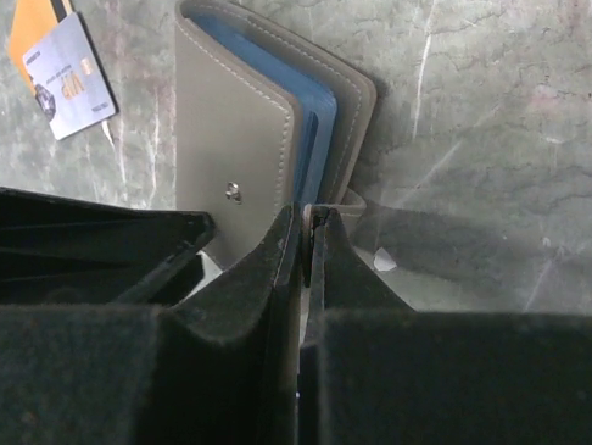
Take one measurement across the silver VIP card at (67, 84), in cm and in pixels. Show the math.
Real size ≈ 5.3 cm
Endpoints: (48, 34), (85, 127)
Size in pixels = √((85 - 48)² + (127 - 34)²) = 100 px
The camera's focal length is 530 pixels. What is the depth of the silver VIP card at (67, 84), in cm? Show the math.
Distance from the camera = focal length × real size / size in pixels = 530 × 5.3 / 100 = 28.1 cm
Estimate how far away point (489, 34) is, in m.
0.136
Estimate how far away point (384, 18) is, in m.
0.153
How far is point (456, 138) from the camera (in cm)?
15.1
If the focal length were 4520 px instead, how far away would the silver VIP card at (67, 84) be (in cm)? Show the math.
Distance from the camera = focal length × real size / size in pixels = 4520 × 5.3 / 100 = 239.6 cm
